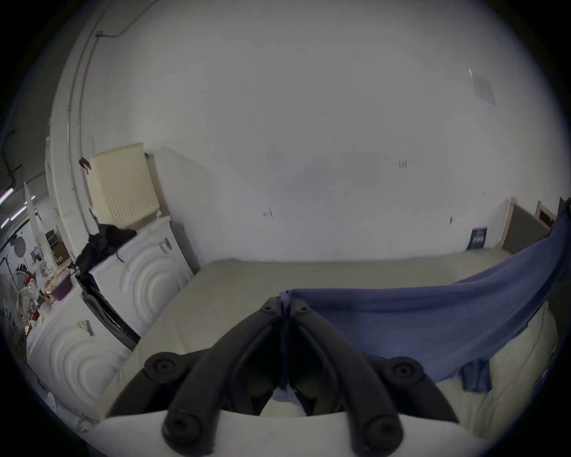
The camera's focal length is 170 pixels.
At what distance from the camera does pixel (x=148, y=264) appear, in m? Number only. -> 0.693
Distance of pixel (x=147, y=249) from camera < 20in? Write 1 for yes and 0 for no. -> 0
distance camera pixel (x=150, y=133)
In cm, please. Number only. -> 71.1
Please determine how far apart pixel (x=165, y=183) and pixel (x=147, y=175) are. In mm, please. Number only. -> 143
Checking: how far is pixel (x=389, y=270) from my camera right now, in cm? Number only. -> 56.5
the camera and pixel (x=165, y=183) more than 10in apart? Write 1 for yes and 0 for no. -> 1
